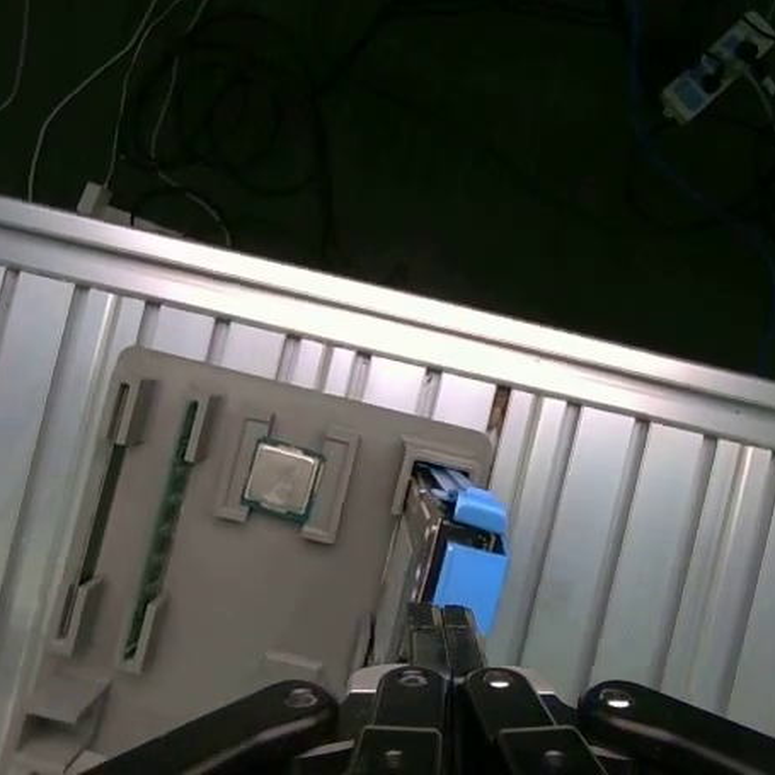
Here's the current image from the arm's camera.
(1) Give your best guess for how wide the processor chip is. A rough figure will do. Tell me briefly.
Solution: Just about 34 millimetres.
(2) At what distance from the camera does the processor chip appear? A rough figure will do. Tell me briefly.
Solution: About 351 millimetres.
